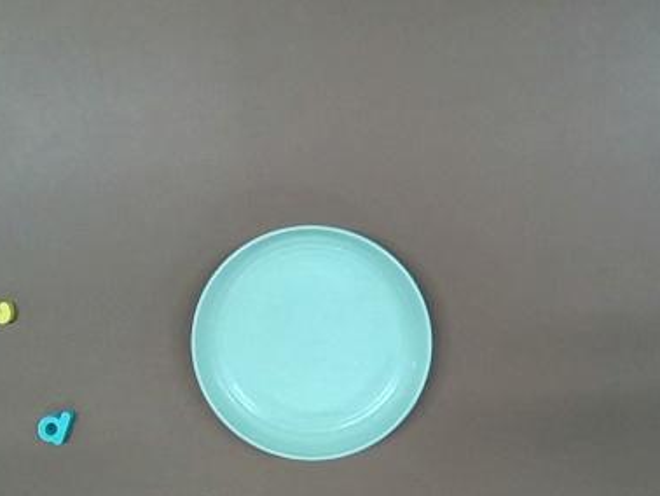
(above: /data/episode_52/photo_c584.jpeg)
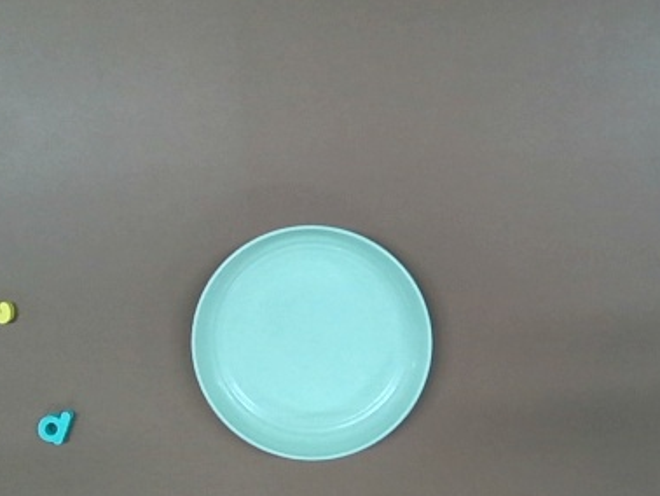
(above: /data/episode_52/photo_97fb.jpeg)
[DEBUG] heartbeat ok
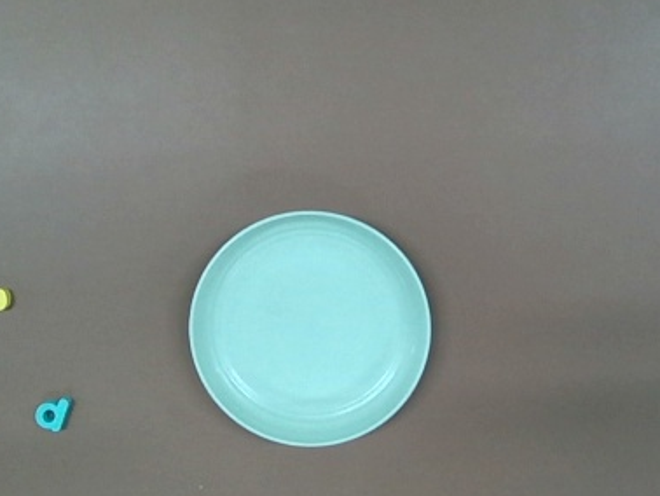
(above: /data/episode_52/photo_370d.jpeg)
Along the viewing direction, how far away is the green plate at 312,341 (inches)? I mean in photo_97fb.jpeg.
22.7 inches

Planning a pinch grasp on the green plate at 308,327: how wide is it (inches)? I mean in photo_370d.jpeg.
7.8 inches

